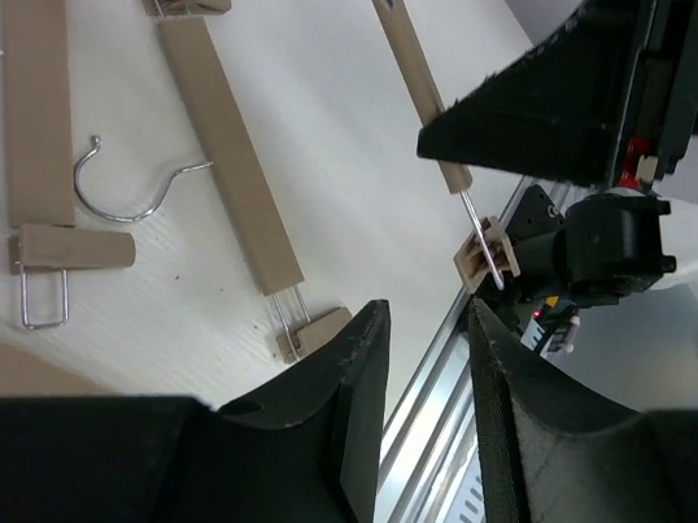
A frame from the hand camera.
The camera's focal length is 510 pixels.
Question: How far past the fingertips, in the pointing direction, is the silver hook at pixel [87, 156] (mm)?
Answer: Around 141 mm

Question: Gripper needs to go left or right to reach the silver hook at pixel [87, 156]?
Answer: Left

